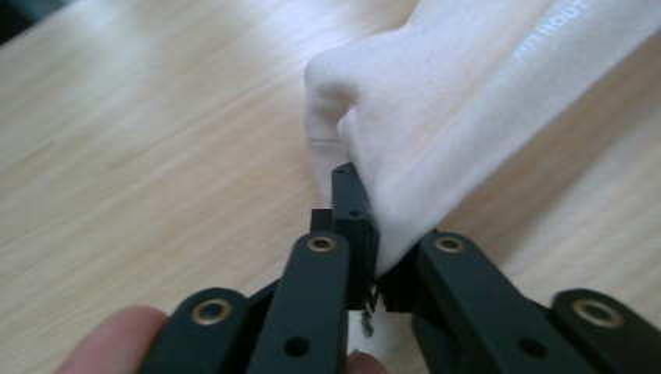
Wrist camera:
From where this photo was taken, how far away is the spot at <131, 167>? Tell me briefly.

Depth: 181 mm.

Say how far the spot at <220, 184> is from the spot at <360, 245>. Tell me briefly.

About 95 mm apart.

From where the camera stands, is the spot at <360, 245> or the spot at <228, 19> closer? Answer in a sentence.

The spot at <360, 245> sits closer.

